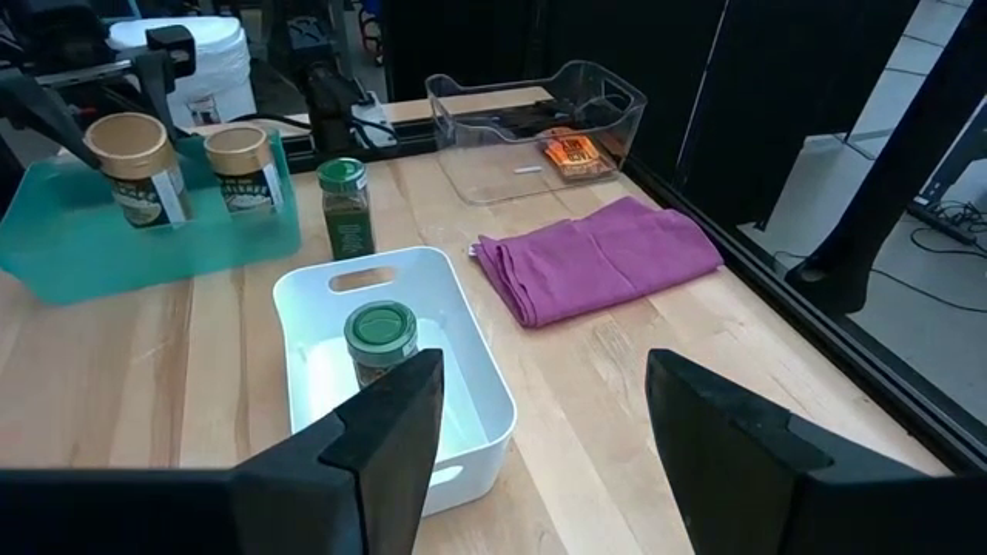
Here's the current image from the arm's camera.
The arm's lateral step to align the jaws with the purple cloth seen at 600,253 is 4 in right.
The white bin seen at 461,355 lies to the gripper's left.
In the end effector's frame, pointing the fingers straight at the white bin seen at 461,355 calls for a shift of 2 in left and 6 in down.
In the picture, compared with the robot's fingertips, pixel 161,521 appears lower.
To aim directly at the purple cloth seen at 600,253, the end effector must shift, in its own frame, down.
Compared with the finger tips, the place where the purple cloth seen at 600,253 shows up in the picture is higher.
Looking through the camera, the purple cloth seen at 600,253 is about 21 in away.
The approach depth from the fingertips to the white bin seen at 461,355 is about 10 in.
